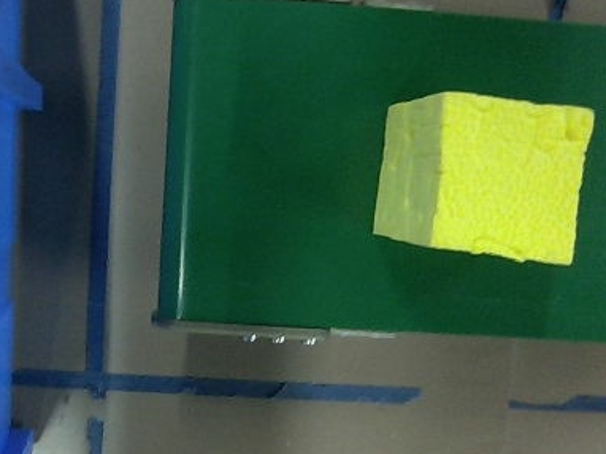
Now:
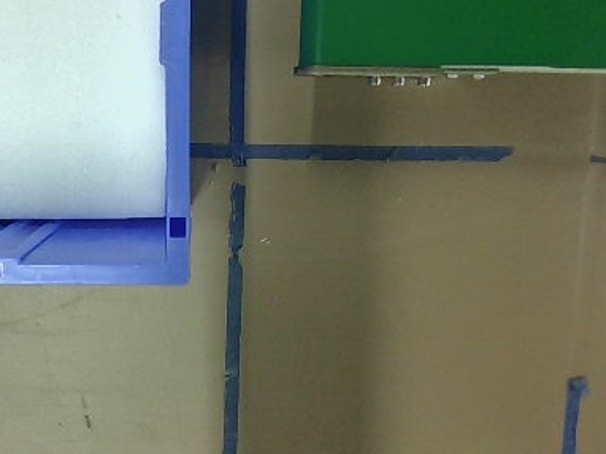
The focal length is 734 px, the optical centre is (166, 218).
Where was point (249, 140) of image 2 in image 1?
[109, 369]
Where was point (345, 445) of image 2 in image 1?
out of view
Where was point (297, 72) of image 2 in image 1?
[154, 322]
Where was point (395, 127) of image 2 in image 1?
[284, 360]
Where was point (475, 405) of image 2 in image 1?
out of view
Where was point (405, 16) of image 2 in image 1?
[284, 266]
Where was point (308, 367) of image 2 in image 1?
out of view
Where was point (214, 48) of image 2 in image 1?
[70, 258]
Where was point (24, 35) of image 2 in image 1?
out of view
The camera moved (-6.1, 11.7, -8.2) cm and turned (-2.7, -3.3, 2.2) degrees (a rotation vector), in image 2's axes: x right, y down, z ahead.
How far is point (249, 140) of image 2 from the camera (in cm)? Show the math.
In image 1: (109, 369)
Lens distortion: small
Corrected for the turn = (109, 369) rotated by (2.7, 3.3, -2.2) degrees = (157, 334)
Shift in y = 334 − 140 = 194 px
Pixels from centre = 334 − 218 = 116 px
Depth = (focal length × move down − pixels from centre × move ahead) ÷ shift = (734 × 11.7 − 116 × (-8.2)) ÷ 194 = (8587.8 − (-951.2)) ÷ 194 = 9539 ÷ 194 = 49.2 cm
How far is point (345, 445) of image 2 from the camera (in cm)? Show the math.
In image 1: out of view, so can't triangulate
Depth ≈ 52.0 cm
